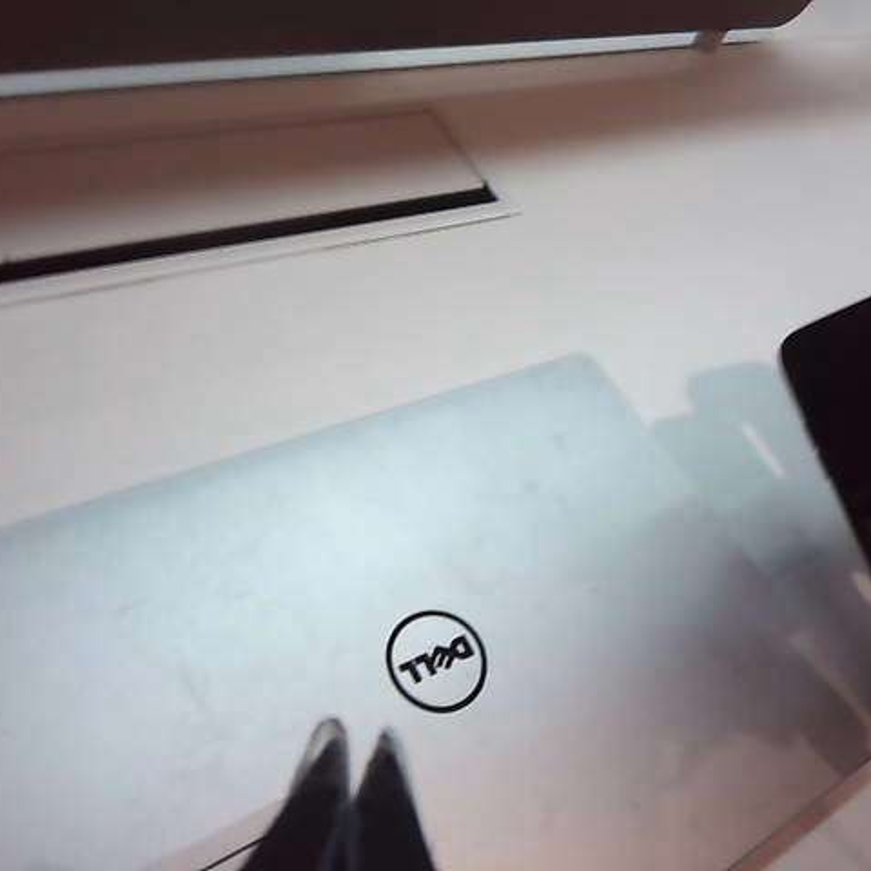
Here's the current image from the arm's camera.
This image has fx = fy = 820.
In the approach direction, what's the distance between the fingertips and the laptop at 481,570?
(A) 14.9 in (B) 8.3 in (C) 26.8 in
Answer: (B) 8.3 in
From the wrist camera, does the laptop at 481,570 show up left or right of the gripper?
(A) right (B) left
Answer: (A) right
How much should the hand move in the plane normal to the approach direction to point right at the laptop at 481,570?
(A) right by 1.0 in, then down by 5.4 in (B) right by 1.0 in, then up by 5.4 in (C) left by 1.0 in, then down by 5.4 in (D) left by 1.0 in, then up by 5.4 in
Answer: (A) right by 1.0 in, then down by 5.4 in
